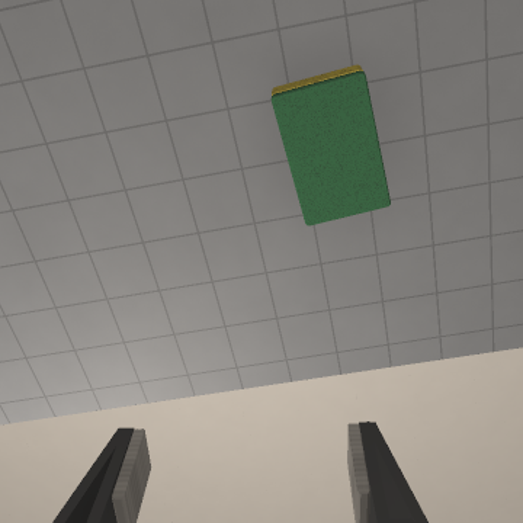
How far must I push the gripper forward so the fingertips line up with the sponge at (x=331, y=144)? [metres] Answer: 0.286 m.
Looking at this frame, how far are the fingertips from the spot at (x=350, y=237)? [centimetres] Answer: 33.4 cm.
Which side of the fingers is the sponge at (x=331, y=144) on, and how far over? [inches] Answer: 1.5 in to the right.
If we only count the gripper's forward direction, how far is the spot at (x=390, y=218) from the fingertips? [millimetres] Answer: 316 mm.
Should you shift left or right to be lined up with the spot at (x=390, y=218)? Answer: Right.
